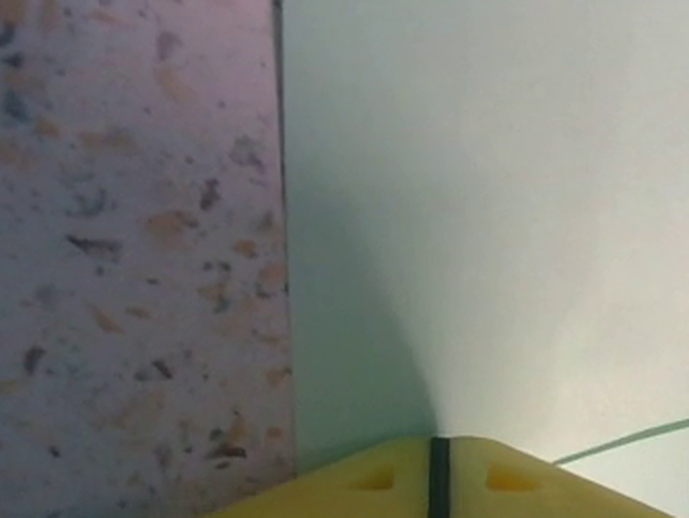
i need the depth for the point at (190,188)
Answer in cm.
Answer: Looks like 7.3 cm.
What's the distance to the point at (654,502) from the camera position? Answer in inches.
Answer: About 4.7 in from the camera.
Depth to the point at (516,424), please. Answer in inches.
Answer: 4.0 in or so.
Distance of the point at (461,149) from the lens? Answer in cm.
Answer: About 8.4 cm from the camera.
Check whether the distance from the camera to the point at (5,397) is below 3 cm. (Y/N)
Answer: N
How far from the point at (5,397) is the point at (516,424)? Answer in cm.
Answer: 5.9 cm
